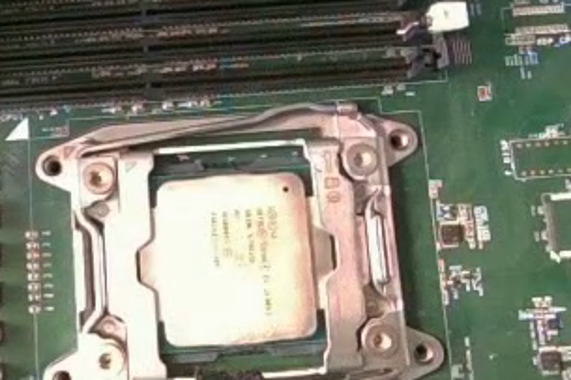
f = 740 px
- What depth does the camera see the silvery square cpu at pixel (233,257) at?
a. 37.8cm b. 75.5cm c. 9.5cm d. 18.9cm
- d. 18.9cm
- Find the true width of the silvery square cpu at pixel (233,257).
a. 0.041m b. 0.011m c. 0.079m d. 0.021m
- a. 0.041m
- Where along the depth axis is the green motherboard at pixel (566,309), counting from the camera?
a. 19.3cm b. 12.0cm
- a. 19.3cm
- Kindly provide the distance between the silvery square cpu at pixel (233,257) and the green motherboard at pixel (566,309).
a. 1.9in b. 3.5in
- b. 3.5in
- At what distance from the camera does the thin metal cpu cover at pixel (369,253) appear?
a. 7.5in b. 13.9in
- a. 7.5in
